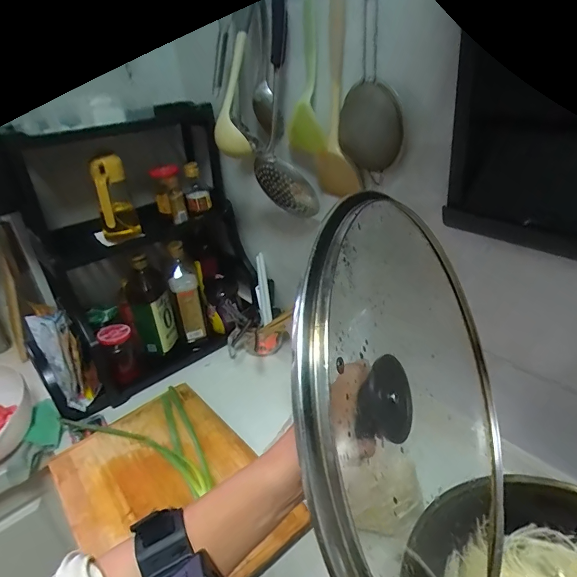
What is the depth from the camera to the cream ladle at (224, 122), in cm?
74.4
